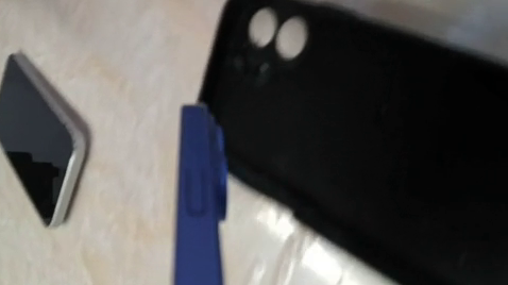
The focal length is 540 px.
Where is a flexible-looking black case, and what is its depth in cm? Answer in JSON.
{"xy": [393, 137], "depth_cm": 17.4}
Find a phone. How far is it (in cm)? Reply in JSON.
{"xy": [41, 135], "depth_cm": 36.0}
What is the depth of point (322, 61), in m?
0.198
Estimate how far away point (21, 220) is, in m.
0.404
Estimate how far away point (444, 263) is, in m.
0.157
